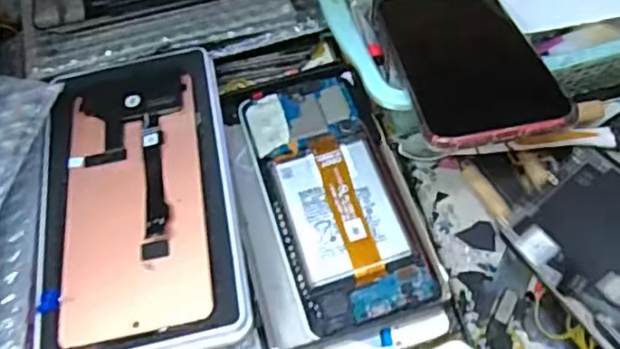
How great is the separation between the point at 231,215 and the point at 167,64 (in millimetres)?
115

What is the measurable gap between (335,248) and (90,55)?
191 mm

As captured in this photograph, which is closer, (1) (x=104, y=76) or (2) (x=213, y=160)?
(2) (x=213, y=160)

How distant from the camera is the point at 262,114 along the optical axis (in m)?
0.40

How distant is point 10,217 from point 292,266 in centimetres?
15.1

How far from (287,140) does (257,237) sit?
63 millimetres

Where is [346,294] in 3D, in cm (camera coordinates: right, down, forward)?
(2.0, 6.4, 34.4)

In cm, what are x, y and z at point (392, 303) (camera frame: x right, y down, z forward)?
(4.4, 6.8, 33.9)

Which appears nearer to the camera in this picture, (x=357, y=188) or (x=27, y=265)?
(x=27, y=265)

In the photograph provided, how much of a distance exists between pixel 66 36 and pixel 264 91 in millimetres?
131

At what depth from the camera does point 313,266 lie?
350 mm

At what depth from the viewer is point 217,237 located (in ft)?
1.04

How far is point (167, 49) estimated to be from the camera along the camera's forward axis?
39.1 centimetres

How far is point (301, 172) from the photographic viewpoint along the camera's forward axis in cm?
37.8

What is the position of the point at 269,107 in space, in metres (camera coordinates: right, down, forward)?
(-0.026, -0.043, 0.404)

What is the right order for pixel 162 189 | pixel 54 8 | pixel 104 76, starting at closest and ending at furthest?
pixel 162 189, pixel 104 76, pixel 54 8

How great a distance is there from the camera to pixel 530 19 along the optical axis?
1.288ft

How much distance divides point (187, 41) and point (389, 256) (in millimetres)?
183

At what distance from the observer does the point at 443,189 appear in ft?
1.30

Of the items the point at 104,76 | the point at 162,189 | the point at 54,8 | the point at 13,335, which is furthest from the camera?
the point at 54,8

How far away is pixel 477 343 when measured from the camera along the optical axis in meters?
0.35

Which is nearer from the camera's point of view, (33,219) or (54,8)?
(33,219)

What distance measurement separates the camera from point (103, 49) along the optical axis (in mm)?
389
